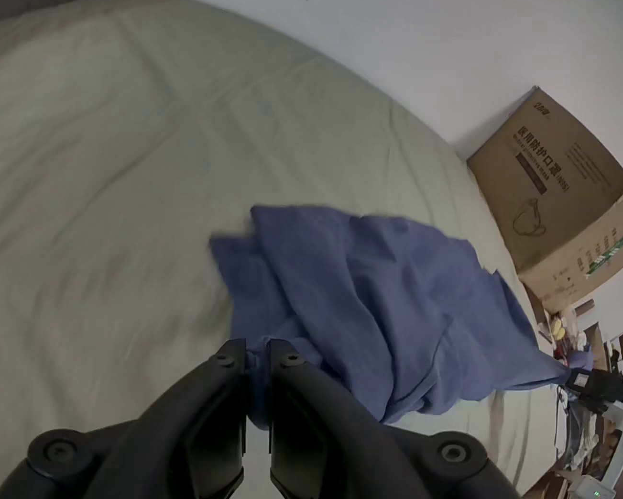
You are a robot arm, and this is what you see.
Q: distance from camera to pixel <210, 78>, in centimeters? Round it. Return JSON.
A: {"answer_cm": 32}
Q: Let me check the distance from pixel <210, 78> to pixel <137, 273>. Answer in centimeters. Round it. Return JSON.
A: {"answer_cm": 32}
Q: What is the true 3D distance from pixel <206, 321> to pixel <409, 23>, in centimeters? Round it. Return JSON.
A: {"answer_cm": 101}
